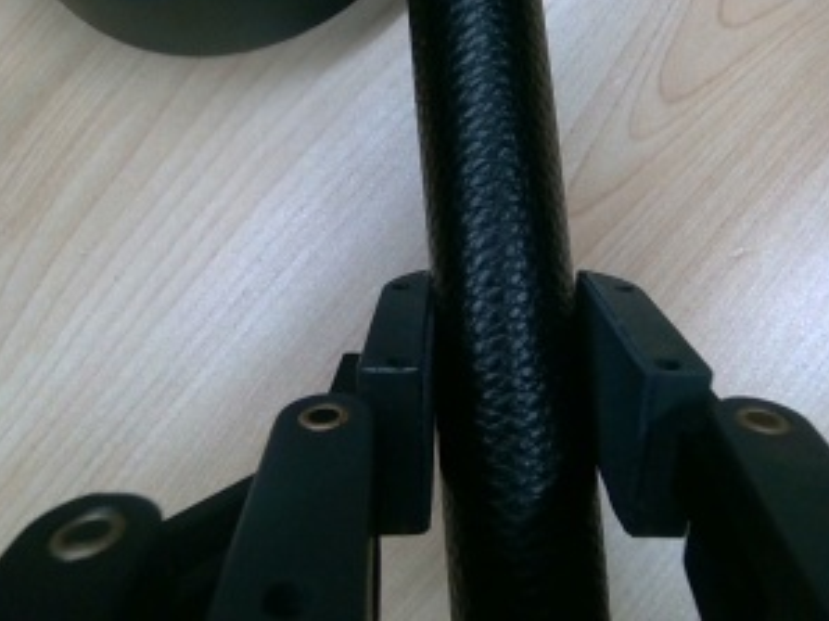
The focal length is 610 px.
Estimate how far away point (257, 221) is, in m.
0.184
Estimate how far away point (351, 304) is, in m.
0.177
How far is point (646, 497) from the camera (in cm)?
7.8
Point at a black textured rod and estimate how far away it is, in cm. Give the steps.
Position in the image: (516, 419)
Opposite edges: (435, 292), (571, 281)
Span in pixels = √((571 - 435)² + (292 - 281)²) = 136 px
Physical span ≈ 2.1 cm
Distance from the camera = focal length × physical span / span in pixels = 610 × 2.1 / 136 = 9.4 cm
